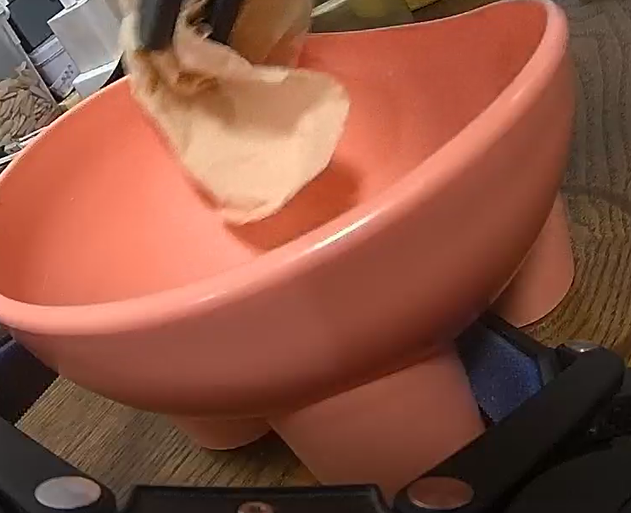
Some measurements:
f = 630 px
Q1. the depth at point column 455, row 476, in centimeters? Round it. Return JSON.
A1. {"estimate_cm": 7}

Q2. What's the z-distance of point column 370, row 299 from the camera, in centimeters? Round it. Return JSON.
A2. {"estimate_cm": 8}

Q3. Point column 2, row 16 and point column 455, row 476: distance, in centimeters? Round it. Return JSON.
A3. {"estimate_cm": 60}

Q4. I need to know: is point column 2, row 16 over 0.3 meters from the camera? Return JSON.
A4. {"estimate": true}

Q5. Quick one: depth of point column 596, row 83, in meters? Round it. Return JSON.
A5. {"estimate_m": 0.21}

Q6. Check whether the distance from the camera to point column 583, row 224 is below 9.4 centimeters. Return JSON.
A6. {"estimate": false}

